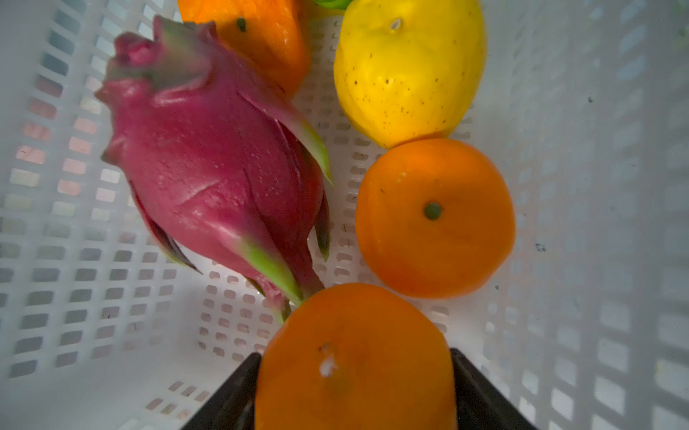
Question: If someone behind the camera can't find the dragon fruit at (219, 154), should I say check to the left or right of the bumpy yellow-green fruit at (410, 56)?
[A] right
[B] left
Answer: B

Question: To slide the orange fruit at (357, 362) horizontally in the image until it touches the dragon fruit at (219, 154), which way does the orange fruit at (357, 362) move, left or right?
[A] left
[B] right
Answer: A

Question: If the photo is trimmed a little at a time from the top, which of the bumpy yellow-green fruit at (410, 56) or the orange fruit at (357, 362) gets cut off first?
[A] the bumpy yellow-green fruit
[B] the orange fruit
Answer: A

